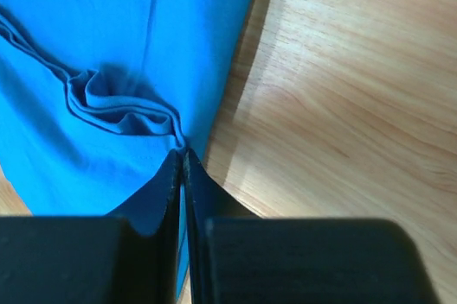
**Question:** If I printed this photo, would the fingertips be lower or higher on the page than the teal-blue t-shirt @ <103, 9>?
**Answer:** Lower.

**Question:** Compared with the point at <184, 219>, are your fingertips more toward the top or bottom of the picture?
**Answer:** Top.

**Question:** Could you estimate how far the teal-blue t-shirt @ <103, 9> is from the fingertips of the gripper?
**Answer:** 8.1 cm.

